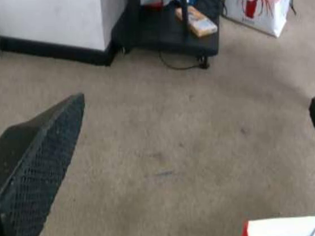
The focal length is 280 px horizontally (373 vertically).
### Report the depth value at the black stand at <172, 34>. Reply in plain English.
The distance between the lens and the black stand at <172, 34> is 42.1 inches.

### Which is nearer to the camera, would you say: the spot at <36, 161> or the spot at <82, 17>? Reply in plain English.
In this photo, of the spot at <36, 161> and the spot at <82, 17>, the one closer to the camera is the spot at <36, 161>.

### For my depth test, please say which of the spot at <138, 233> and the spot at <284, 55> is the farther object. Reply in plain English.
Between the spot at <138, 233> and the spot at <284, 55>, the greater distance from the camera belongs to the spot at <284, 55>.

